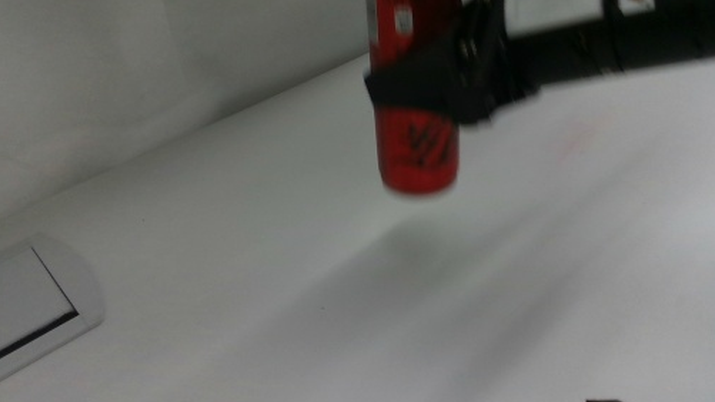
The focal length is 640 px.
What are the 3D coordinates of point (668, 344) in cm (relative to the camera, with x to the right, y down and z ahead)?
(18.0, 8.3, 36.7)

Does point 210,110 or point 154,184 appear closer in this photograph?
point 154,184

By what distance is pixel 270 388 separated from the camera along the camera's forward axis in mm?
380

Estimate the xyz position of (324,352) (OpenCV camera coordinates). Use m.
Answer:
(-0.020, 0.092, 0.391)

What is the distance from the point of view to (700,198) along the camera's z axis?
452 millimetres

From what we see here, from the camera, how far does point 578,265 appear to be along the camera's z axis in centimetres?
41.3

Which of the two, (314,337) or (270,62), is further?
(270,62)

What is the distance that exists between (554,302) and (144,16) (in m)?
0.38

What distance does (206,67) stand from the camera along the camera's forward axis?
59.0cm

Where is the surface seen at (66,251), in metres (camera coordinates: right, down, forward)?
(-0.213, 0.037, 0.484)

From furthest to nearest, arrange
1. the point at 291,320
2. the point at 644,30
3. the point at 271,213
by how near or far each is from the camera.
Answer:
1. the point at 271,213
2. the point at 291,320
3. the point at 644,30

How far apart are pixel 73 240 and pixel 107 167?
0.331ft

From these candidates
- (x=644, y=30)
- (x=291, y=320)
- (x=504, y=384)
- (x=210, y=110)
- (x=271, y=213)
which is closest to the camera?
(x=644, y=30)

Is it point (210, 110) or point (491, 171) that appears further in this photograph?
point (210, 110)

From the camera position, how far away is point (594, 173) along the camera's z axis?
47.9 centimetres

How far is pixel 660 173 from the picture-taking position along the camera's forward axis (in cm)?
47.7

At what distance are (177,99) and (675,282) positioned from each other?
430 millimetres

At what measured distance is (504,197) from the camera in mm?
463

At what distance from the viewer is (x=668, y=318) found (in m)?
0.38

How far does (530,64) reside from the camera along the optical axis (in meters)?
0.30

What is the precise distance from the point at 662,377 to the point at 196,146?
390 millimetres

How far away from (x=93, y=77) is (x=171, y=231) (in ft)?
0.48

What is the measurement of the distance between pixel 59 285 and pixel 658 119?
1.578ft
